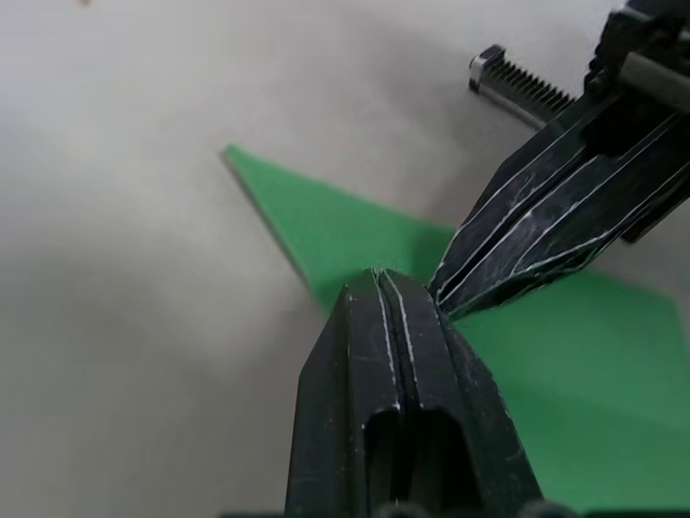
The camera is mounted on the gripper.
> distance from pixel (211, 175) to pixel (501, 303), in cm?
8.1
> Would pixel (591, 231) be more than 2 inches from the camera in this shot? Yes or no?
Yes
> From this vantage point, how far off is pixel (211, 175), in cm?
11.2
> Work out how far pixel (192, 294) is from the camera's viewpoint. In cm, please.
9.6
